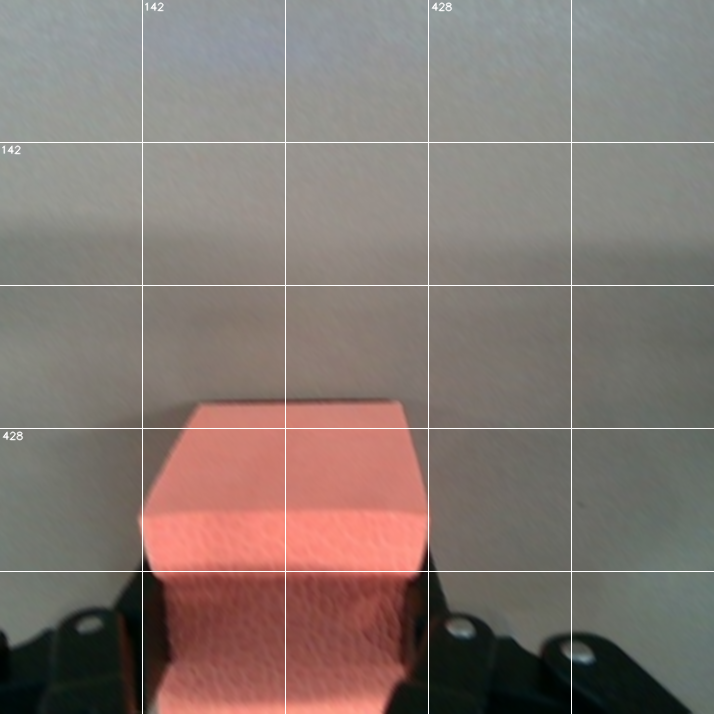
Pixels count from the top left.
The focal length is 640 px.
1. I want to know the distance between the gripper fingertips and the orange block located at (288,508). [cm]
4.4 centimetres.
